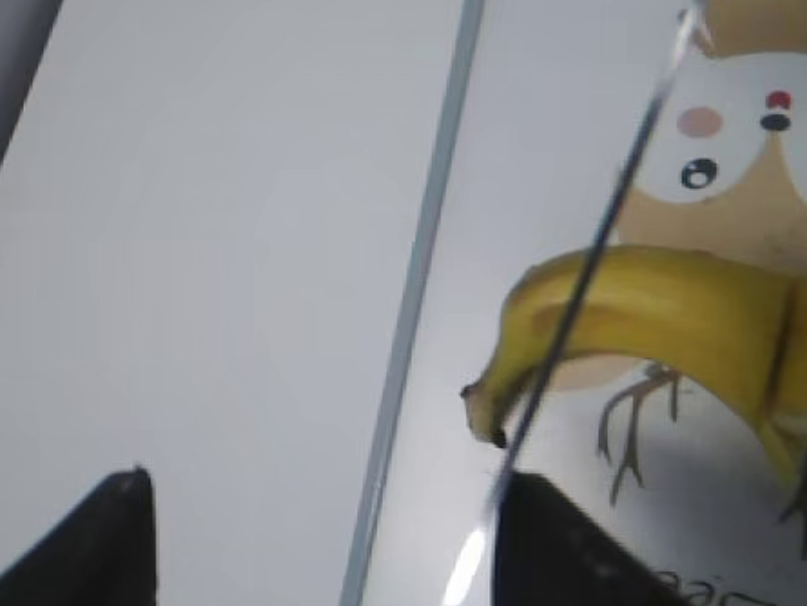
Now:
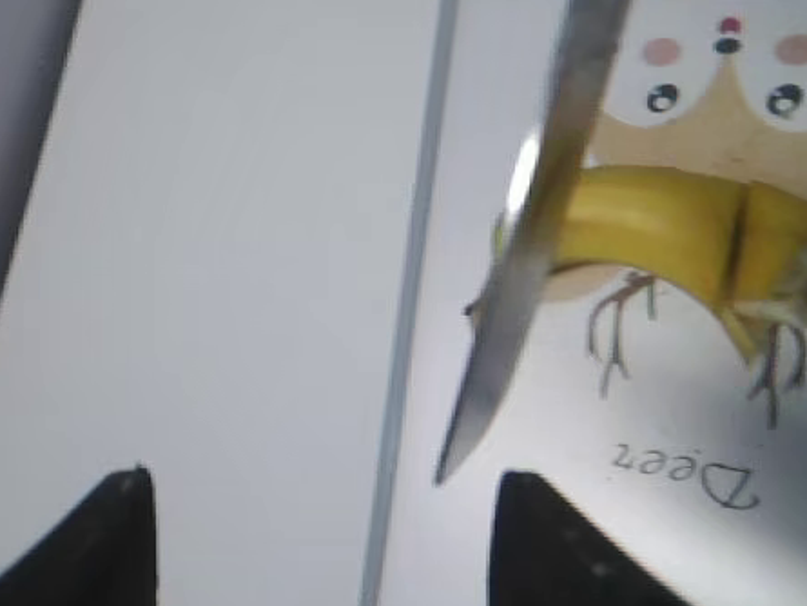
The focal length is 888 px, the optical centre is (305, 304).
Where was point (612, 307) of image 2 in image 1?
[628, 403]
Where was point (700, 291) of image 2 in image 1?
[736, 398]
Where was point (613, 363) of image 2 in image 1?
[627, 467]
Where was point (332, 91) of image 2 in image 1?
[328, 131]
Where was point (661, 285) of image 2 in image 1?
[686, 383]
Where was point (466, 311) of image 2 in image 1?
[464, 392]
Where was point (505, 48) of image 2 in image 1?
[523, 101]
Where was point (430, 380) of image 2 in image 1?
[415, 463]
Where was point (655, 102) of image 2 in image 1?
[691, 177]
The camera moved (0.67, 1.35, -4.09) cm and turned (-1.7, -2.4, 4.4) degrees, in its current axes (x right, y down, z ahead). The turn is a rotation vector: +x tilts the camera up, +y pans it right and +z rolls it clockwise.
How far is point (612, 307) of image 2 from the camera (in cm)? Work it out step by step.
Match in image 1: (628, 403)
Lens distortion: small
With the camera's turn undone = (628, 403) rotated by (1.7, 2.4, -4.4) degrees = (676, 351)
Shift in x = 676 - 612 = 64 px
Pixels from centre = 676 - 305 = 371 px
Depth = (focal length * move right - pixels from centre * move ahead) / shift = (888 * 0.67 - 371 * (-4.09)) / 64 = (594.96 - (-1517.39)) / 64 = 2112.35 / 64 = 33.0 cm
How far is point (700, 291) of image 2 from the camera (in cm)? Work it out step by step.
Match in image 1: (736, 398)
Lens distortion: small
With the camera's turn undone = (736, 398) rotated by (1.7, 2.4, -4.4) degrees = (787, 338)
Shift in x = 787 - 700 = 87 px
Pixels from centre = 787 - 305 = 482 px
Depth = (focal length * move right - pixels from centre * move ahead) / shift = (888 * 0.67 - 482 * (-4.09)) / 87 = (594.96 - (-1971.38)) / 87 = 2566.34 / 87 = 29.5 cm
